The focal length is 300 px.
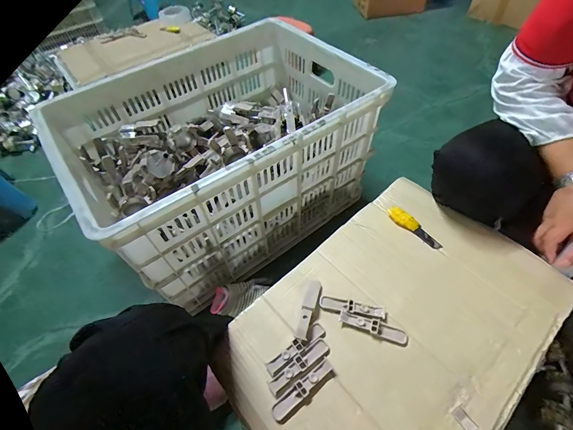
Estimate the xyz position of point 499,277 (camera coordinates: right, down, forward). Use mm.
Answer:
(360, 106, 498)

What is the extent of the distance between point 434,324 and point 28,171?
1325 mm

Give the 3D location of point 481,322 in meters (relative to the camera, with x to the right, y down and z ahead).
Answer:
(0.304, 0.167, 0.460)

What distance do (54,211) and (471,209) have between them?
112.6cm

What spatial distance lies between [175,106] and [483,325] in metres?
0.865

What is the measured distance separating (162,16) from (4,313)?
1.108m

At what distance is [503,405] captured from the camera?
38.7cm

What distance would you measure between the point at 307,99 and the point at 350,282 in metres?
0.666

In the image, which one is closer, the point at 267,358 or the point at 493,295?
the point at 267,358

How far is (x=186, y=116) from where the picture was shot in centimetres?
88.5

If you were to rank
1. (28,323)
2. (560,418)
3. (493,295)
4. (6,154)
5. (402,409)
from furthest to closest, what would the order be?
(6,154) → (28,323) → (560,418) → (493,295) → (402,409)

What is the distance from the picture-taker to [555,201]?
511mm

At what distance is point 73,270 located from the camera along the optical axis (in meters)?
0.823

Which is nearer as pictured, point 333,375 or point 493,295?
point 333,375

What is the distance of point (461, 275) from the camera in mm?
507

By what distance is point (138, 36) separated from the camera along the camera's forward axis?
1.027 m

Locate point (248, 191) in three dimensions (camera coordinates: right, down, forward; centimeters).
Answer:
(-7.7, -4.7, 60.5)

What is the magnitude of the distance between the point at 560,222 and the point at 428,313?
0.277m

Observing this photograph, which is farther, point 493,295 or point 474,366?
point 493,295

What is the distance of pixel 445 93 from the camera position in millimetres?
1454

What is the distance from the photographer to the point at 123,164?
749 mm

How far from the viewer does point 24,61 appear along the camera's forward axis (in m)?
1.143

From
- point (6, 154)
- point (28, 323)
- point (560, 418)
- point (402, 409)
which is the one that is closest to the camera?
point (402, 409)
